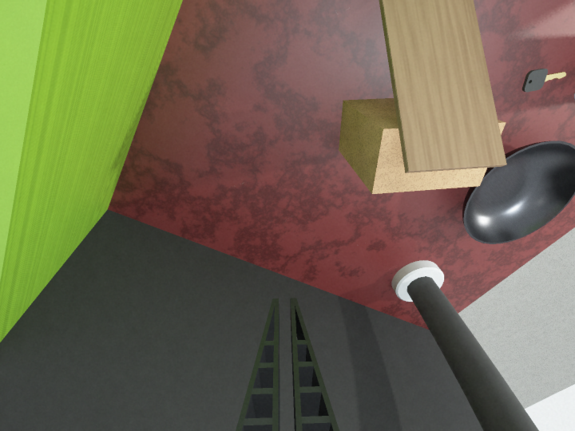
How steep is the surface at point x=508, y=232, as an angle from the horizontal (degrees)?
~58 deg.
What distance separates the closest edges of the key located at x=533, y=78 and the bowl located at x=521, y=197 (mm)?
~63mm.
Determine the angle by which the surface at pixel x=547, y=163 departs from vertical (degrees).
~54 deg.
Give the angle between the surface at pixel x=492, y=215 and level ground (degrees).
~27 deg.
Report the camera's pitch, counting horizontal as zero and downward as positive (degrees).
~56 deg.
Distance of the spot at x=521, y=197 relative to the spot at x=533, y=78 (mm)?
~183mm.
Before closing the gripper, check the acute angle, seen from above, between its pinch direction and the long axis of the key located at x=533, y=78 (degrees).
~8 deg.
